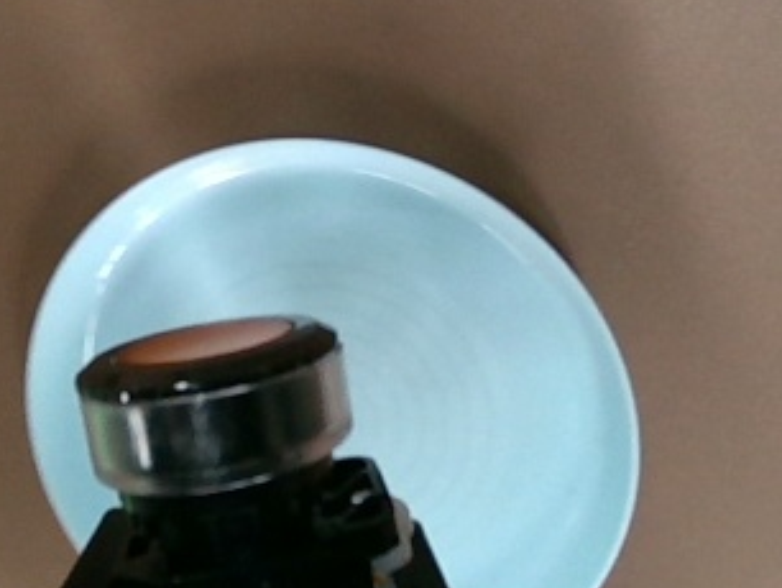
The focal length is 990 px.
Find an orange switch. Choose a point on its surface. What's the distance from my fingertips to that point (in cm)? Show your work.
Where the fingertips would meet: at (273, 573), depth ≈ 16.4 cm
Orange switch: at (213, 405), depth ≈ 12.6 cm
Ahead = object depth − fingertip depth = 12.6 − 16.4 = -3.8 cm
Right of the fingertips ≈ -0.5 cm
Down from the fingertips ≈ -3.5 cm
Distance = √(ahead² + right² + down²) = √((-3.8)² + (-0.5)² + (-3.5)²) = 5.2 cm
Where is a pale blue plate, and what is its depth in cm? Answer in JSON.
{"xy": [486, 364], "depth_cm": 28.9}
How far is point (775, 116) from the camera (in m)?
0.26
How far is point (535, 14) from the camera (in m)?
0.26
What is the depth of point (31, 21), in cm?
29.2
